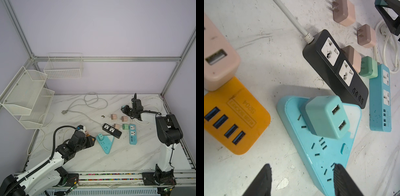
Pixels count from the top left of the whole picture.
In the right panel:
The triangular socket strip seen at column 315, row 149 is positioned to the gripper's right.
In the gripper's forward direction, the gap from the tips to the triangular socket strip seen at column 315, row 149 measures 71 millimeters.
